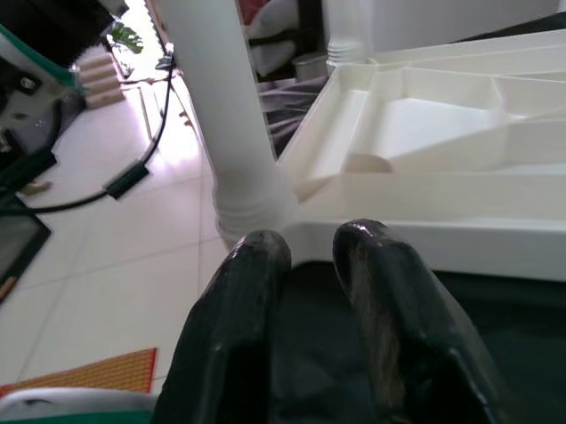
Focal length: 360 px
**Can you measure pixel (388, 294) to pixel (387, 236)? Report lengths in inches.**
0.7

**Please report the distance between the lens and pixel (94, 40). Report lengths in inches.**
8.3

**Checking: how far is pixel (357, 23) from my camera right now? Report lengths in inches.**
15.7

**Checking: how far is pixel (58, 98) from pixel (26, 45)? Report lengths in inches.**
1.2

